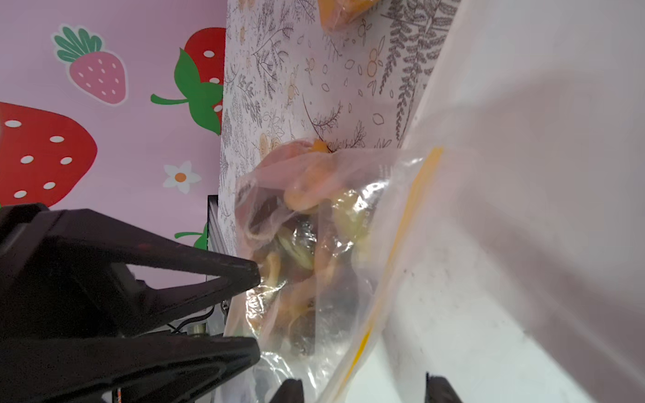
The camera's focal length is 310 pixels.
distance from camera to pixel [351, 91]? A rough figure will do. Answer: 19 cm
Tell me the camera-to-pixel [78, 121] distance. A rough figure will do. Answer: 52 cm
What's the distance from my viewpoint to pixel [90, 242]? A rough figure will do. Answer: 13 cm
